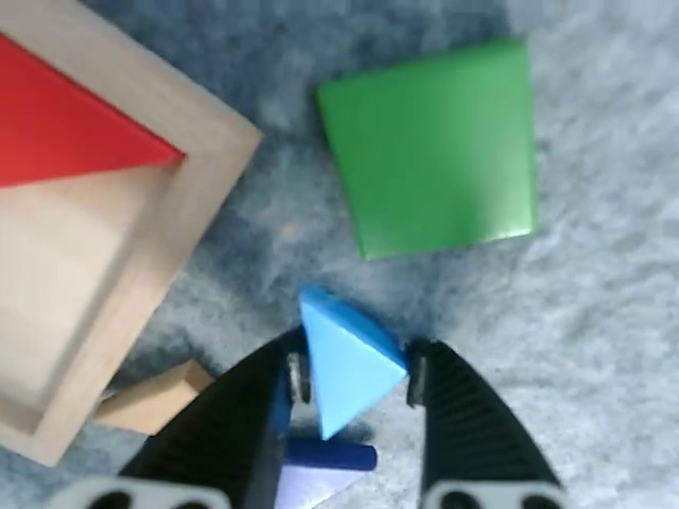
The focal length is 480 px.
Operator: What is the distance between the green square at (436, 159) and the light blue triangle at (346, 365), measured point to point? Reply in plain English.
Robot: The distance separating the green square at (436, 159) and the light blue triangle at (346, 365) is roughly 5.1 centimetres.
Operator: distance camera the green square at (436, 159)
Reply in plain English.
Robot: From the lens, the green square at (436, 159) is about 8.7 centimetres away.
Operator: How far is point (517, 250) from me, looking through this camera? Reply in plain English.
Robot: The camera is separated from point (517, 250) by 10.6 centimetres.
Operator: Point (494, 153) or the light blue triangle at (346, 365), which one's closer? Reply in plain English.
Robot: Of the light blue triangle at (346, 365) and point (494, 153), the shallower in depth is point (494, 153).
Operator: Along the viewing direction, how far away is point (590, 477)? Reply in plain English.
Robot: In camera coordinates, point (590, 477) has a depth of 14.0 centimetres.
